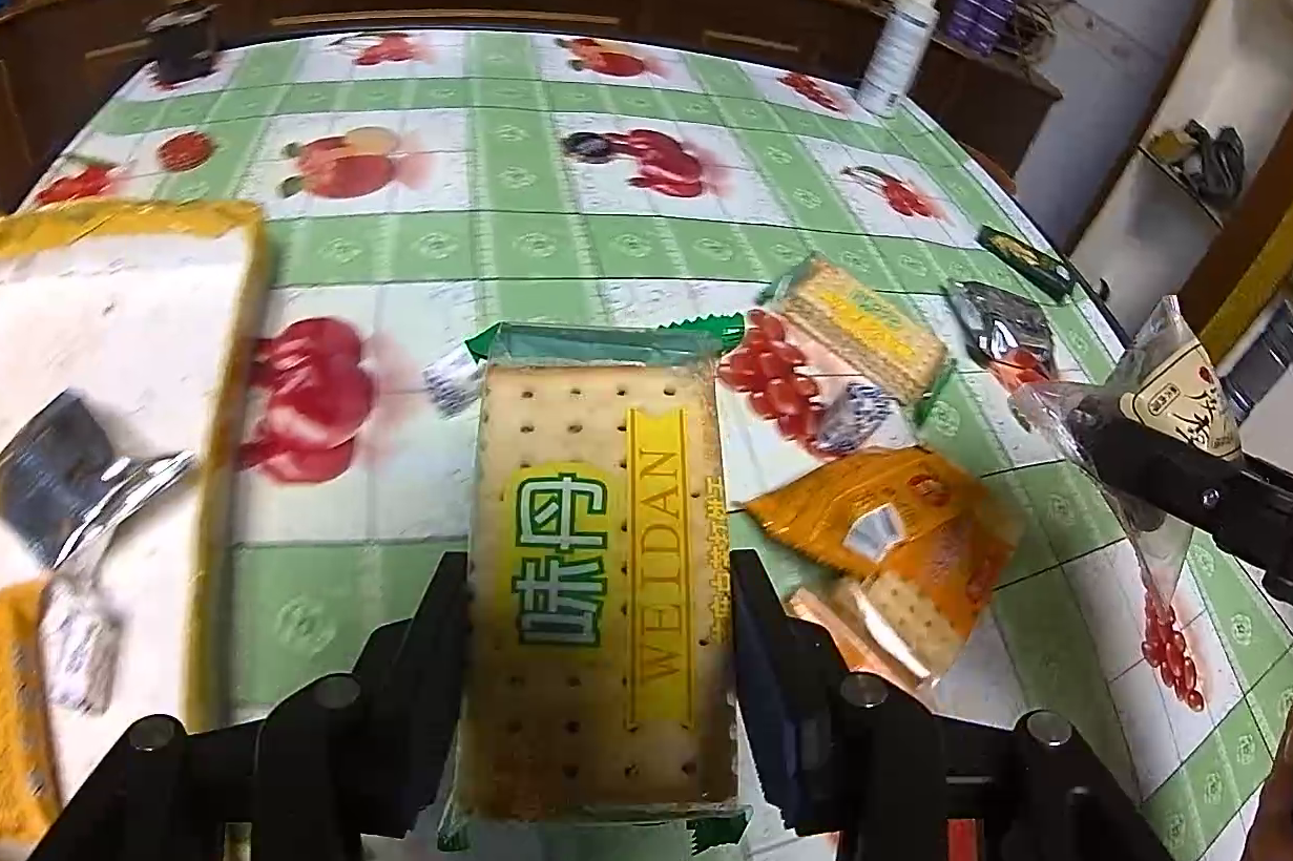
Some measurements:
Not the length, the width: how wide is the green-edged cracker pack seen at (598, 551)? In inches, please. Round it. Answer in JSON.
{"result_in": 2}
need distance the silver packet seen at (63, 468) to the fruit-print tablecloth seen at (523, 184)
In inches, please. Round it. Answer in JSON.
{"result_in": 11}
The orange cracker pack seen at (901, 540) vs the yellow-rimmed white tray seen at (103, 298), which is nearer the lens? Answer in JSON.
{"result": "orange cracker pack"}
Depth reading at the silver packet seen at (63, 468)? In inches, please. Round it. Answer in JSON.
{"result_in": 7}
